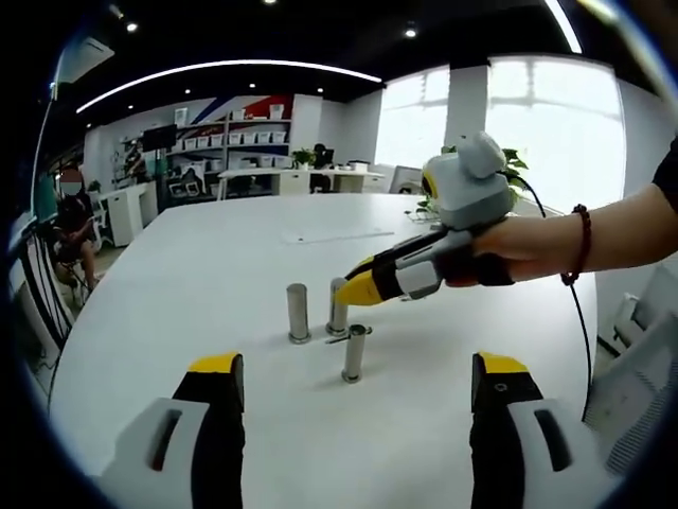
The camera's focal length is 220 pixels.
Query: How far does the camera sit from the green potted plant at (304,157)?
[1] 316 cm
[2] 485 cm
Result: [1] 316 cm
